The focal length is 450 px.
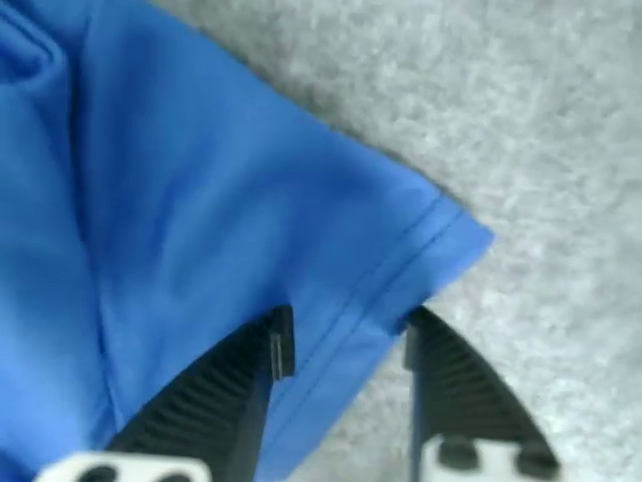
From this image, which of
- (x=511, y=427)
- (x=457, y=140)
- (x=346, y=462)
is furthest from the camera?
(x=346, y=462)

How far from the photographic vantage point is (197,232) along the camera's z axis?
107 mm

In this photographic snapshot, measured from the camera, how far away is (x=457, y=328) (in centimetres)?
13.0

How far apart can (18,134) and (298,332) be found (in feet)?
0.249

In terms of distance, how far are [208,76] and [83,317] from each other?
62 mm

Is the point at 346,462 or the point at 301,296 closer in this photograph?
the point at 301,296

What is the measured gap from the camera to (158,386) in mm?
123

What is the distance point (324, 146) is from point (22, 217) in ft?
0.205

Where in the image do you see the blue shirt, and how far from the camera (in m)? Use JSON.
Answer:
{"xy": [181, 201], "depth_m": 0.103}

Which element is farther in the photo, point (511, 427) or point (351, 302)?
point (351, 302)

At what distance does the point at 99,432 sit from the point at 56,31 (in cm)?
9.7

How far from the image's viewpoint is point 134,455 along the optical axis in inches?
3.07

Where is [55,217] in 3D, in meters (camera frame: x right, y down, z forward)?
(-0.054, -0.005, 0.093)

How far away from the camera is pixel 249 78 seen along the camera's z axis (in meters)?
0.095

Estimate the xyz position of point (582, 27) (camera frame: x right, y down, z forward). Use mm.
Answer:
(56, -46, 97)

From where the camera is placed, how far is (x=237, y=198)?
0.103 m

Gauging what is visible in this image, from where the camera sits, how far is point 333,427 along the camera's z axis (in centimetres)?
14.5

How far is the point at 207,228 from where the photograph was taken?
106mm
